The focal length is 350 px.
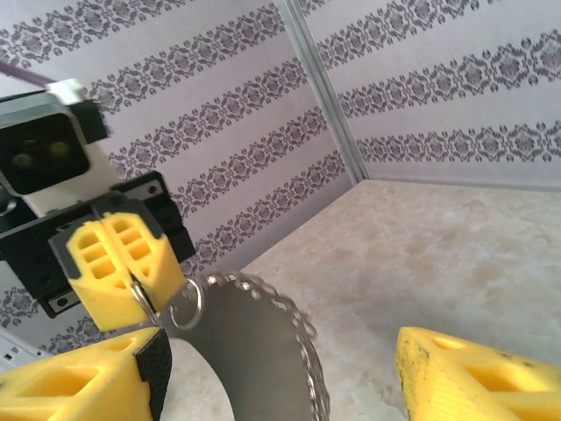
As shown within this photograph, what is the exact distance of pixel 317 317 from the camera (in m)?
0.56

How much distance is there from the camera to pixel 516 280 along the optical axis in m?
0.44

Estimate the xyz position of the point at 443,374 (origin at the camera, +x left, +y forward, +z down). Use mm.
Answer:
(-32, 67, 32)

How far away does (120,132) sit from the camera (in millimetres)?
724

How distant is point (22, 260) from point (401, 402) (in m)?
0.38

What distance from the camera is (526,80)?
0.53m

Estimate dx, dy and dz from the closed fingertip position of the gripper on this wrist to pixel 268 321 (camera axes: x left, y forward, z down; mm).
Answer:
(7, 89, 21)

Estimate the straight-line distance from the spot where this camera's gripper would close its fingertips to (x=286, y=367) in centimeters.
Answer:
10.2

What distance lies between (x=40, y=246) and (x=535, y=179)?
0.72 metres

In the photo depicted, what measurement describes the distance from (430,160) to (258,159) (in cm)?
40.9

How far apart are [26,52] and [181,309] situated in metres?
0.72

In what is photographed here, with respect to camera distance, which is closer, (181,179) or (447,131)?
(447,131)

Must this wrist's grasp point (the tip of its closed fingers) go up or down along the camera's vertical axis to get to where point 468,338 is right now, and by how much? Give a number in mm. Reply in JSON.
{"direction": "down", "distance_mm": 111}

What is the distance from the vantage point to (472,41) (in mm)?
562

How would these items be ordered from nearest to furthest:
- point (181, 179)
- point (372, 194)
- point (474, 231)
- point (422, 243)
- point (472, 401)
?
point (472, 401), point (474, 231), point (422, 243), point (181, 179), point (372, 194)

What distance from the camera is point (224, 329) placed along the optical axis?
0.18 m

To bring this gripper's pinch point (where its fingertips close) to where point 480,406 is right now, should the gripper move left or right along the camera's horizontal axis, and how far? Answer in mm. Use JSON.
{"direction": "right", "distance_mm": 33}

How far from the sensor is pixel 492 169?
2.169 ft

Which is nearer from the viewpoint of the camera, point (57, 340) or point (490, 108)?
point (490, 108)

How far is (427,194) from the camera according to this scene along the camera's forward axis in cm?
73.2

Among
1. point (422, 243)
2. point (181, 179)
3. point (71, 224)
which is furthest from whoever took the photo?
point (181, 179)

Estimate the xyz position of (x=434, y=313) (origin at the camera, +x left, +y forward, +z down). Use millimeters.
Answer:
(-204, 456, 132)

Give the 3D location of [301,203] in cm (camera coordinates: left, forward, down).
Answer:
(-5.6, 94.8, -3.0)

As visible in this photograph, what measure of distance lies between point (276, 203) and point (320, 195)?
0.14 m

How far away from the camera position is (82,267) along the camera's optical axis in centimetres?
17.0

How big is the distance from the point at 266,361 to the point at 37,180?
0.16m
